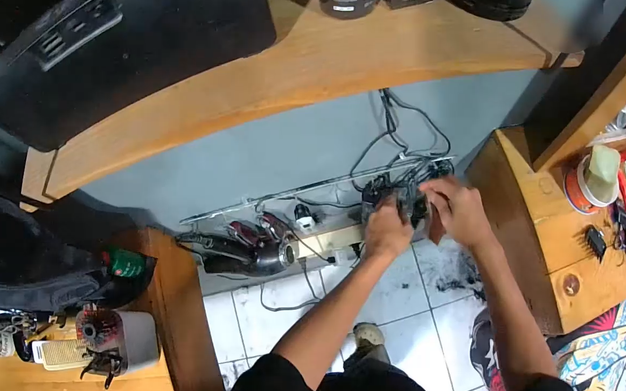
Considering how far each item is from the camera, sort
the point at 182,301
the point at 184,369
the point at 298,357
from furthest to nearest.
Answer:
the point at 182,301 → the point at 184,369 → the point at 298,357

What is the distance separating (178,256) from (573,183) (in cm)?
68.6

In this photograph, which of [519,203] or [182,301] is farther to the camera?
[182,301]

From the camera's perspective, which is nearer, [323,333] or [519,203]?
[323,333]

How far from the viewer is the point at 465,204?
1.339 feet

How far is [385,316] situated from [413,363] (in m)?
0.227

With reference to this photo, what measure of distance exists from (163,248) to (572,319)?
0.678 meters

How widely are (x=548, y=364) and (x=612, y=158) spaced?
0.305 meters

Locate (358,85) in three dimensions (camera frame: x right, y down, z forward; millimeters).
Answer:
(22, -57, 162)

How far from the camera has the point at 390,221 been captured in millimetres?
478

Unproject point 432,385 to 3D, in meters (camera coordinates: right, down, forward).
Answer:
(0.462, 0.746, 1.085)

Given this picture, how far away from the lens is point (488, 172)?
0.538 meters

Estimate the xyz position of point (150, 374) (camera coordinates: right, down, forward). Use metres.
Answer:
(-0.261, 0.268, 0.414)

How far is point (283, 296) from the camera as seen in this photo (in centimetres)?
130.6

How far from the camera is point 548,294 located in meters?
0.392

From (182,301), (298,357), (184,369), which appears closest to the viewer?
(298,357)

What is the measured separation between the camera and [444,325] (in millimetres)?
1172

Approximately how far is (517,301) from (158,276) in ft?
1.725

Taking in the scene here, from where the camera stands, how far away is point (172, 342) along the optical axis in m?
0.455

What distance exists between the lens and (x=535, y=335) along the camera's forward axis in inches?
12.24

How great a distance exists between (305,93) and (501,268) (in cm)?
35.0

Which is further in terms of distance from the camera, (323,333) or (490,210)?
(490,210)

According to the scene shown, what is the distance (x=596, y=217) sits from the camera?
0.399 metres
